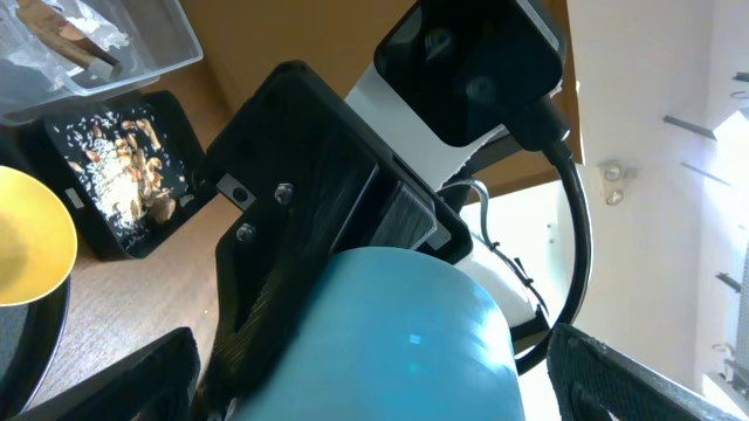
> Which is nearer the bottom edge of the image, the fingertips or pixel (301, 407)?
pixel (301, 407)
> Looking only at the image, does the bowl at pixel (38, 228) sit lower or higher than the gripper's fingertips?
higher
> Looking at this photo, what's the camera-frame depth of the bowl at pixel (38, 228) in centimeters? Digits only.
35.7
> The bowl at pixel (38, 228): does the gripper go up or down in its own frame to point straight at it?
down
